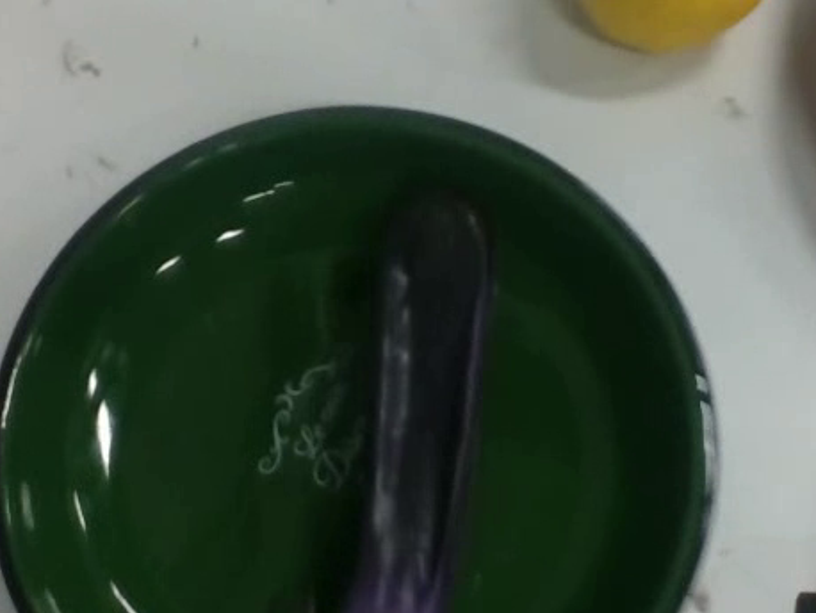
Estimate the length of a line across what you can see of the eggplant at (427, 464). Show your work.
Physical size ≈ 2.9 cm
Opposite edges: (371, 457), (470, 470)
Apparent size = √((470 - 371)² + (470 - 457)²) = 100 px
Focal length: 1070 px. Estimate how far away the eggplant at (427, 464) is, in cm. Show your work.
Depth = focal length × physical size / apparent size = 1070 × 2.9 / 100 = 31.0 cm
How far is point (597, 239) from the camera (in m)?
0.343
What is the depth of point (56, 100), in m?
0.397
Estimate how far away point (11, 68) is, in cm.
40.1
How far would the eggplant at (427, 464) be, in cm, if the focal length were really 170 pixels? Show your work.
Depth = focal length × physical size / apparent size = 170 × 2.9 / 100 = 4.9 cm
